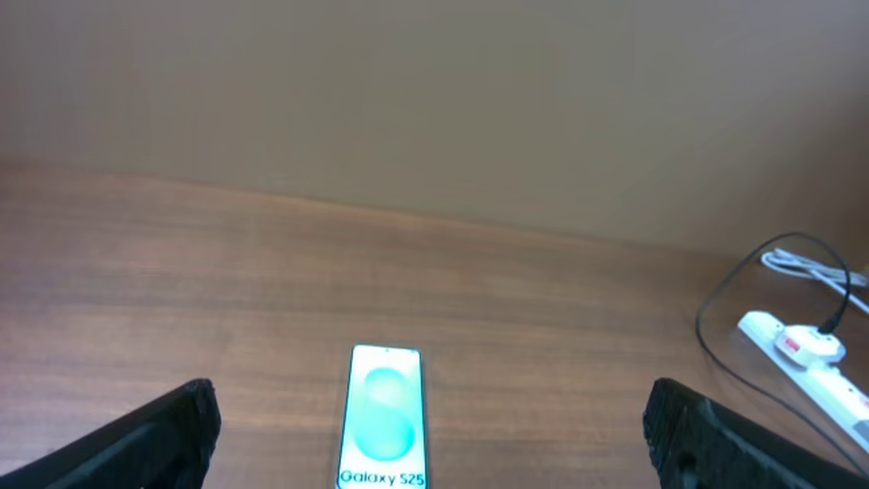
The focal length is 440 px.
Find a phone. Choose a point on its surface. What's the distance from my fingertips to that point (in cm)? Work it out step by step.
Where the fingertips would meet: pixel (430, 401), depth ≈ 9.5 cm
Phone: pixel (382, 461), depth ≈ 34.2 cm
Forward = object depth - fingertip depth = 34.2 - 9.5 = 24.7 cm
Right of the fingertips ≈ -4.1 cm
Down from the fingertips ≈ 13.5 cm
Straight-line distance = √(forward² + right² + down²) = √(24.7² + (-4.1)² + 13.5²) = 28.4 cm
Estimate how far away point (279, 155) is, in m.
0.621
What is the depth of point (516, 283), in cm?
59.8
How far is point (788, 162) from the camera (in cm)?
72.4
